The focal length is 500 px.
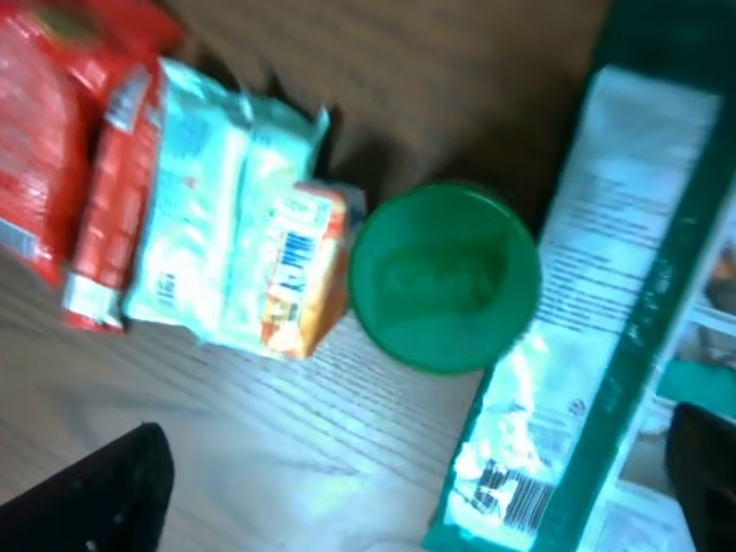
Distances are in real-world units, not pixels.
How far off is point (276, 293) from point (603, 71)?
0.171 meters

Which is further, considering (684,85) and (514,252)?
(684,85)

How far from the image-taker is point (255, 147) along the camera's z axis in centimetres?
22.9

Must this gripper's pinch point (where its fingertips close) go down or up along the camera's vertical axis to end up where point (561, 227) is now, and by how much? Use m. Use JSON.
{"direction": "up", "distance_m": 0.057}

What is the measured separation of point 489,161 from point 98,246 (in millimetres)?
208

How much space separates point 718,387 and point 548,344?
0.078 m

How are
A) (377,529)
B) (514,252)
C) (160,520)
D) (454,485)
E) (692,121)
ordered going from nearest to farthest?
(160,520) → (514,252) → (692,121) → (454,485) → (377,529)

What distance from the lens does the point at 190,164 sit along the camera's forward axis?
235mm

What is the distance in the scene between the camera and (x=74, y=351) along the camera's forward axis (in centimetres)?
30.7

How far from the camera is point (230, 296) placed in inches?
9.84

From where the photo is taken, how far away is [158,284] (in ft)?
0.832

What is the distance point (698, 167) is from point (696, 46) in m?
0.051

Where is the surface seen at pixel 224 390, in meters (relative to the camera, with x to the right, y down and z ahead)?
(-0.081, 0.065, 0.290)

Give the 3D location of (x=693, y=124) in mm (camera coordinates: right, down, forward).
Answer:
(138, -64, 199)

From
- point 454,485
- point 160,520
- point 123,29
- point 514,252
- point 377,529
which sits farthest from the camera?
point 377,529

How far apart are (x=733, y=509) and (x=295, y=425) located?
0.235 m

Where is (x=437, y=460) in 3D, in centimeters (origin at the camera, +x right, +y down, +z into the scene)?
(3.9, 10.1, 27.0)

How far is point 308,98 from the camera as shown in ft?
0.803

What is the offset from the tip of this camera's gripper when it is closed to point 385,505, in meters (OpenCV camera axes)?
(0.003, 0.096, 0.188)

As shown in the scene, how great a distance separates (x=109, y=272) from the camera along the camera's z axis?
0.908 ft

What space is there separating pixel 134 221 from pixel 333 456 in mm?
167

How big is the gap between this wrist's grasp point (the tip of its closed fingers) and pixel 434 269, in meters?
0.081

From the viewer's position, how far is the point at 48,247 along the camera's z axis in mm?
269

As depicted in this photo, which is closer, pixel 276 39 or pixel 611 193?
pixel 611 193

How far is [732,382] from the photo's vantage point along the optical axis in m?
0.212

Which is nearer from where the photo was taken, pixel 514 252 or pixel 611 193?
pixel 514 252

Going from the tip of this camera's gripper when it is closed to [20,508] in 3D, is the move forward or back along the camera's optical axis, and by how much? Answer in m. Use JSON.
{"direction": "back", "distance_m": 0.026}
